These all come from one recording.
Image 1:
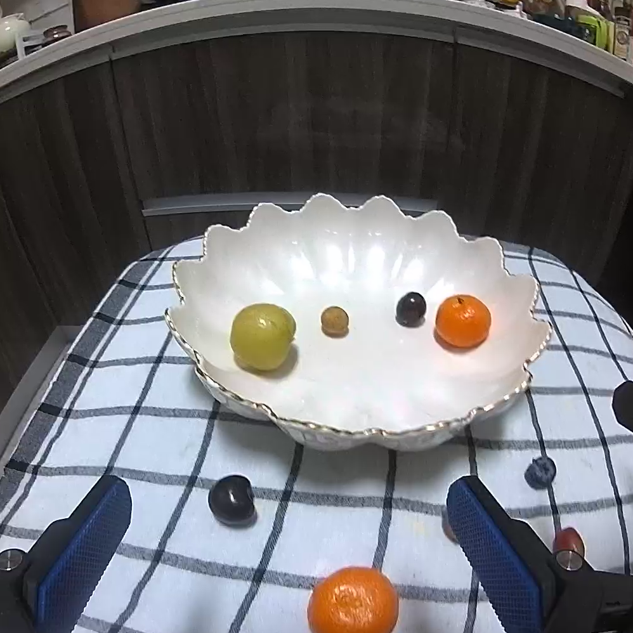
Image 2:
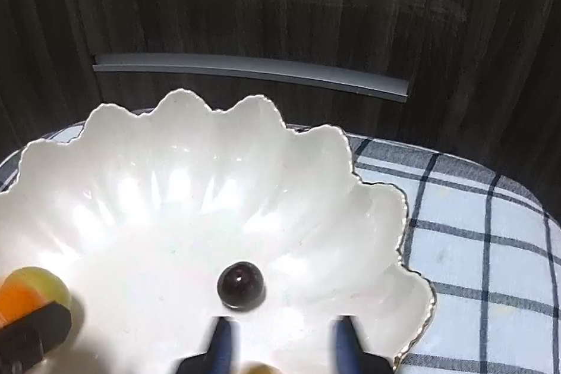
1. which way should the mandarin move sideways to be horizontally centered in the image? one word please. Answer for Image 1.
left
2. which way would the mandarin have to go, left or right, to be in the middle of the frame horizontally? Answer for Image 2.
right
